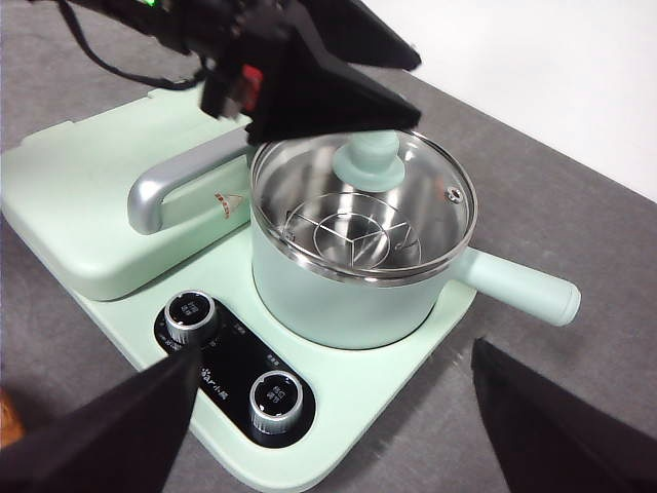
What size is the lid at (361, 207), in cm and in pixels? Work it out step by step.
Actual size ≈ 14.6 cm
Edge pixels: (254, 207), (475, 207)
Size in pixels = 475 - 254 = 221 px
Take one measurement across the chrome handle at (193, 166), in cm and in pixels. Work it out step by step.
Actual size ≈ 11.3 cm
Edge pixels: (128, 220), (242, 127)
Size in pixels = √((242 - 128)² + (220 - 127)²) = 147 px
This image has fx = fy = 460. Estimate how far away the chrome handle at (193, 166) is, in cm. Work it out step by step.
Distance = focal length × actual size / size in pixels = 460 × 11.3 / 147 = 35.4 cm
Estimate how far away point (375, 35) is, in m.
0.27
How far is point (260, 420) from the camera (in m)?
0.28
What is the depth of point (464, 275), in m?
0.33
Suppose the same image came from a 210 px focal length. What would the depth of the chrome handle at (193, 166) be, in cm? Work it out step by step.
Distance = focal length × actual size / size in pixels = 210 × 11.3 / 147 = 16.1 cm
